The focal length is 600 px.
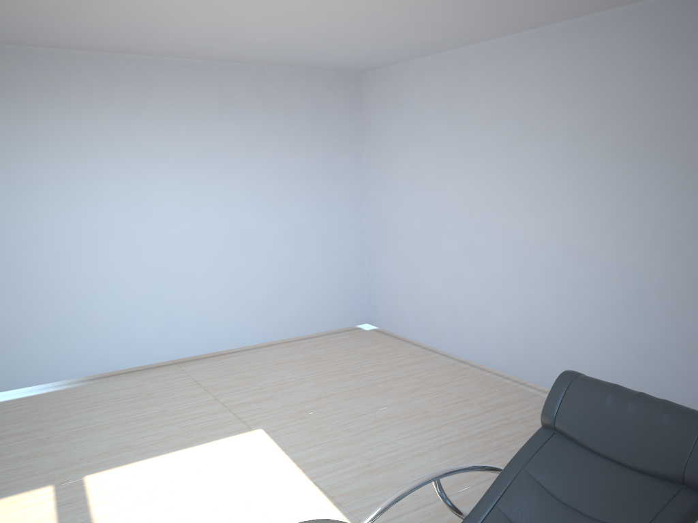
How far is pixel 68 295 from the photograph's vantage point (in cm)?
540

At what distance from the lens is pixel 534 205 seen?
4.94 metres

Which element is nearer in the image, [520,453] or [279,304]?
[520,453]

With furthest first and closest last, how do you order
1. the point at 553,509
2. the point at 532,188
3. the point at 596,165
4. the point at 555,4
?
the point at 532,188 → the point at 596,165 → the point at 555,4 → the point at 553,509

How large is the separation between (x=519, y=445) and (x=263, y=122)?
156 inches

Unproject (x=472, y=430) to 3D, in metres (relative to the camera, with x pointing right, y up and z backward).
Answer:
(0.89, -1.22, -4.34)

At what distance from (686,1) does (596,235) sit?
1.62m

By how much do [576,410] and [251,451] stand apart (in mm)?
2322

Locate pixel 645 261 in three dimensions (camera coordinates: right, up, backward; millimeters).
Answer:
(2051, 2, -4176)

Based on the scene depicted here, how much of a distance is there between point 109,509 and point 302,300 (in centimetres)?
352

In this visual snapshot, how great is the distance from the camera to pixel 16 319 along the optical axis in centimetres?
519

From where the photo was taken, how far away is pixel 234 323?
6.30m

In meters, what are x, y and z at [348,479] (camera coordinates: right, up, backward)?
(0.00, -1.34, -3.69)

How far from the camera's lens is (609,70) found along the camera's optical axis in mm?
4261

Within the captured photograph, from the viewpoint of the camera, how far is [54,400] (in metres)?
5.09

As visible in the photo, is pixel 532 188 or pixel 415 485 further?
pixel 532 188

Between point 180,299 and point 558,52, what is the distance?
4.04 m

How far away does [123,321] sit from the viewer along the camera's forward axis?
5.68m

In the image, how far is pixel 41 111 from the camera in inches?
201

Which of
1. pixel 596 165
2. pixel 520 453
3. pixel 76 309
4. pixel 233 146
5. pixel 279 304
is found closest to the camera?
pixel 520 453

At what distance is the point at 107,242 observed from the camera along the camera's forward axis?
18.1 feet

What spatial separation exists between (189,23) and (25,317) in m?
2.88

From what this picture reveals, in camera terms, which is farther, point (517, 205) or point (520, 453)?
point (517, 205)
